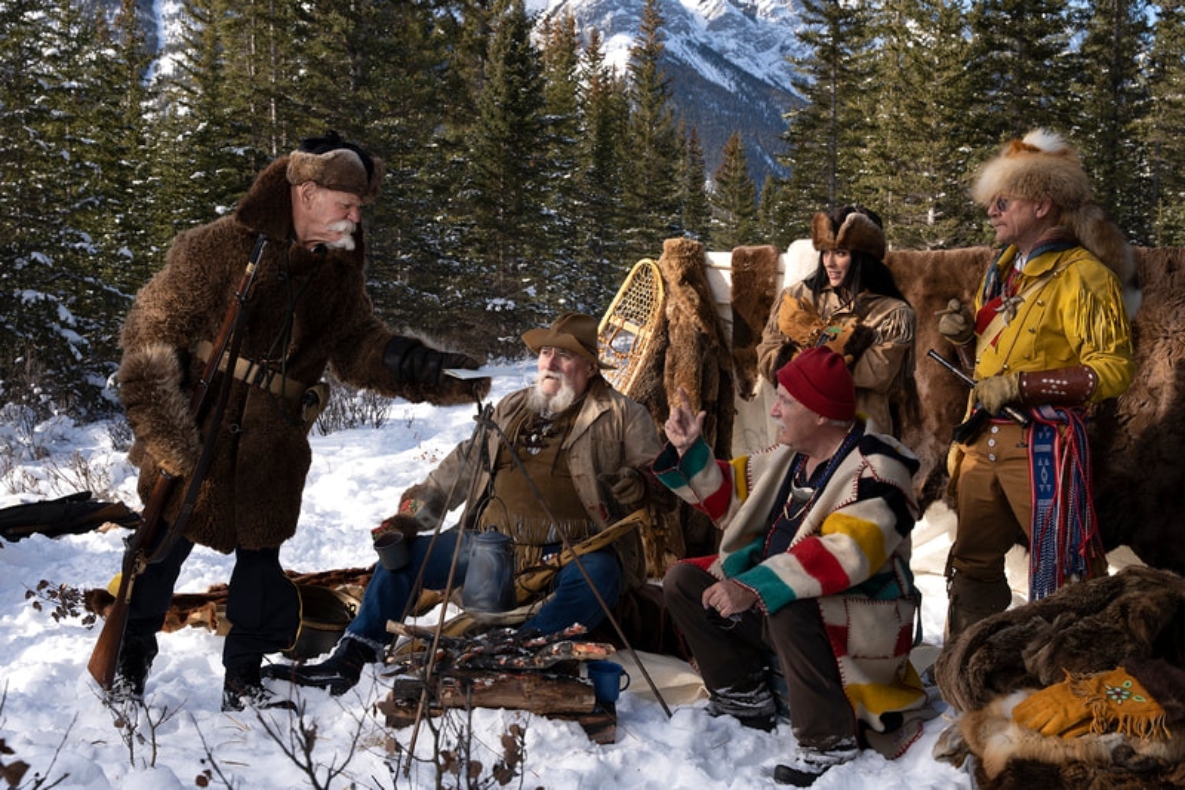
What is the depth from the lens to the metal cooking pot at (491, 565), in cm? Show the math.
Opposite edges: (488, 530), (488, 613)
True size parallel to the image plane ~ 26.5 cm
Apparent size = 613 - 530 = 83 px
Focal length ~ 870 px
Depth = focal length * true size / apparent size = 870 * 26.5 / 83 = 277.8 cm
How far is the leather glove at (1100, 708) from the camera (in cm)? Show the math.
Opposite edges: (1012, 708), (1166, 712)
True size parallel to the image plane ~ 37.2 cm
Apparent size = sqrt((1166 - 1012)**2 + (712 - 708)**2) = 154 px
Depth = focal length * true size / apparent size = 870 * 37.2 / 154 = 210.2 cm
